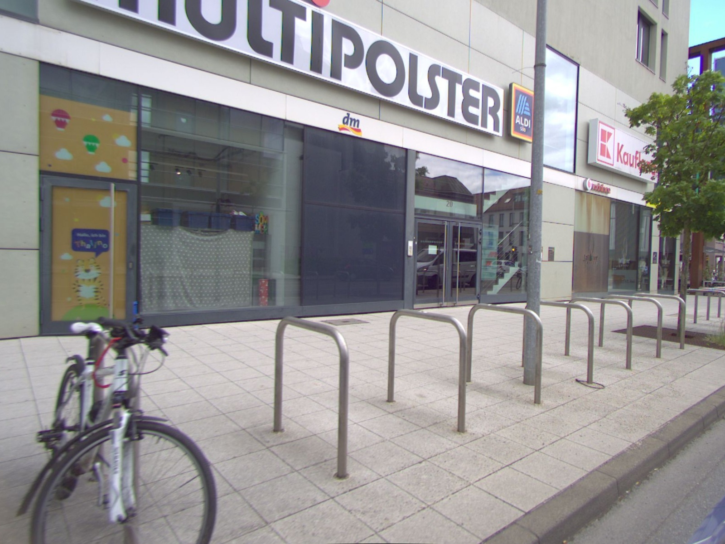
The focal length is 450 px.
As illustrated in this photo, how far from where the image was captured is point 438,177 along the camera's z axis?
54.6 ft

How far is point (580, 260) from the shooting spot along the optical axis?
1566cm

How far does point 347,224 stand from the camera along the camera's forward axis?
31.3ft

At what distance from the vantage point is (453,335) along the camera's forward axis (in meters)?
7.41

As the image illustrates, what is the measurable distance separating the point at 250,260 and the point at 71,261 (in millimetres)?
3013

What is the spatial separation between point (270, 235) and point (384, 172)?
287cm

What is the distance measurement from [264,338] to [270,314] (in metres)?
1.74

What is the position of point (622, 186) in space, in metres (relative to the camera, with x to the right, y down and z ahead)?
(10.42, -3.28, 17.54)

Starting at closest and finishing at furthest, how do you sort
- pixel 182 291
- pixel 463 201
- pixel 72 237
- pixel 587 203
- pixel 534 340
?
pixel 72 237 → pixel 534 340 → pixel 182 291 → pixel 463 201 → pixel 587 203

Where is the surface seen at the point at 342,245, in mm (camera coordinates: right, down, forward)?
(-418, -525, 9443)

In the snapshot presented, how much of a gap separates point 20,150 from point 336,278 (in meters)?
5.43

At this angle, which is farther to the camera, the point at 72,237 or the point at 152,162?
the point at 152,162

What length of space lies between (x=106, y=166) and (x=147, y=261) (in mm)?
1609

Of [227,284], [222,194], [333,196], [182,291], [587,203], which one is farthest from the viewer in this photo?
[587,203]

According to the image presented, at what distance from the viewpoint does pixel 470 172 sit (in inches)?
474

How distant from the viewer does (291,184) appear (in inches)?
348

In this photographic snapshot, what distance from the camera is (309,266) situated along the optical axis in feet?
29.6

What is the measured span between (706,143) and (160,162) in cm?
1050

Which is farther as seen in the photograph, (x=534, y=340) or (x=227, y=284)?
(x=227, y=284)

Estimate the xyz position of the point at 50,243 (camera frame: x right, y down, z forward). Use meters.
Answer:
(-4.32, -0.38, 6.43)

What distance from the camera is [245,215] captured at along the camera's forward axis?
9725 millimetres

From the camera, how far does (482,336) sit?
762 cm

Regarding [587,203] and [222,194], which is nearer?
[222,194]
